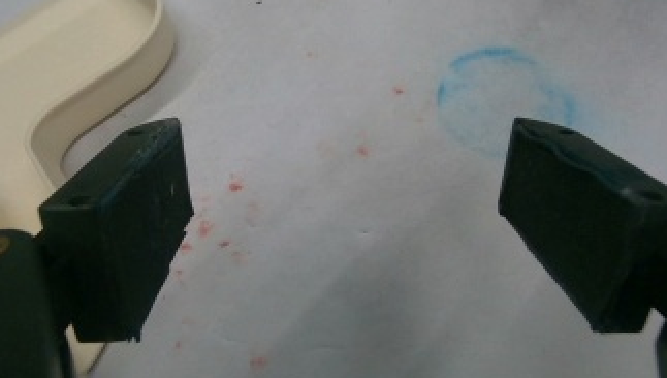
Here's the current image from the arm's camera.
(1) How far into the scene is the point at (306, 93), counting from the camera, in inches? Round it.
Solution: 7in
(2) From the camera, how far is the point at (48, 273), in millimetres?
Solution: 69mm
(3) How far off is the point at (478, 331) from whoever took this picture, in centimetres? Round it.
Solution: 12cm
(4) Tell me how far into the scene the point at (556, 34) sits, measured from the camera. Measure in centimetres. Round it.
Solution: 17cm
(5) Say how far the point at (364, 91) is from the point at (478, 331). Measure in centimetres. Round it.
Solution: 9cm
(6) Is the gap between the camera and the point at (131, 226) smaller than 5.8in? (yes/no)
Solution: yes
